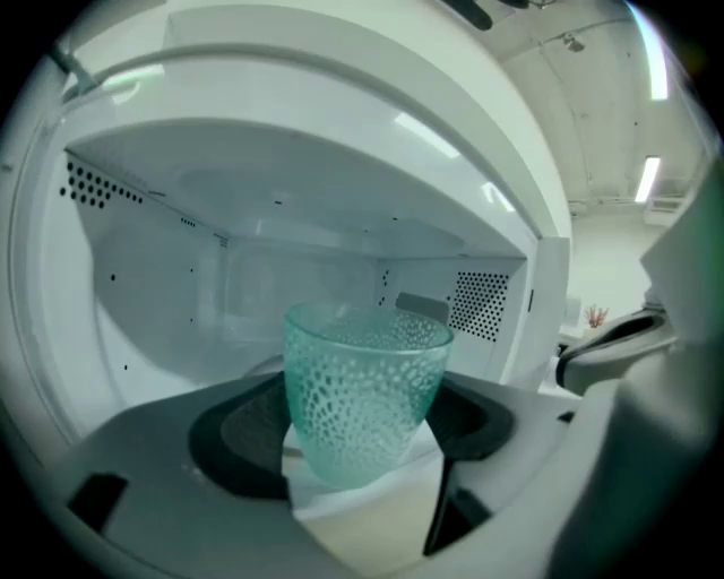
Q: Where along the depth axis is pixel (310, 253), counting from the camera?
A: approx. 0.280m
Q: Could you work out the distance between pixel (378, 158) and pixel (213, 301)?
A: approx. 0.289m
Q: the depth at pixel (234, 253)?
A: approx. 0.231m
Q: Could you work out the distance between pixel (313, 288) and pixel (310, 253)?
A: approx. 0.061m
